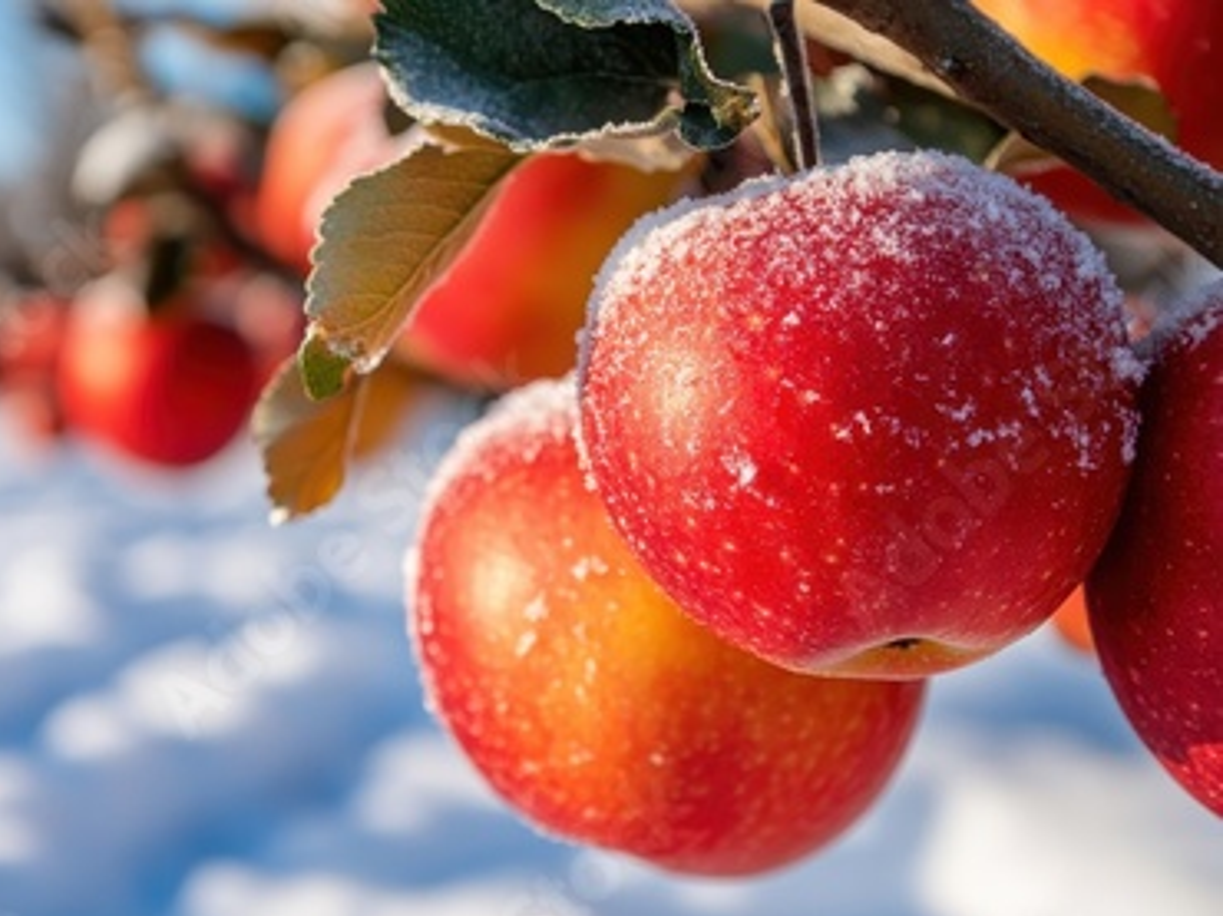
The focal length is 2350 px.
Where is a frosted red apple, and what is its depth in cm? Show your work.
Location: (861, 415)
Endpoints: (583, 388), (1132, 434)
Apparent size = √((1132 - 583)² + (434 - 388)²) = 551 px
Real size ≈ 7.4 cm
Depth = focal length · real size / apparent size = 2350 · 7.4 / 551 = 31.6 cm
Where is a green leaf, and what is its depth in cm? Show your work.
Location: (388, 256)
Endpoints: (302, 381), (477, 147)
Apparent size = √((477 - 302)² + (381 - 147)²) = 292 px
Real size ≈ 4.4 cm
Depth = focal length · real size / apparent size = 2350 · 4.4 / 292 = 35.4 cm
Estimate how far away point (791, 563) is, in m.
0.316
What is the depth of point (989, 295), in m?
0.311
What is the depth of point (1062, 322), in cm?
31.4
